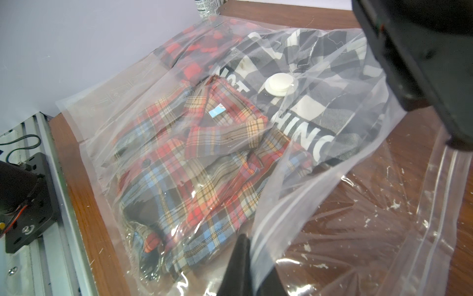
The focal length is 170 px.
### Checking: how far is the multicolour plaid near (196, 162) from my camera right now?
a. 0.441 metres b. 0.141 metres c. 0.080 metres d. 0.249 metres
d

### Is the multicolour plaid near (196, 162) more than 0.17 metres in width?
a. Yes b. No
a

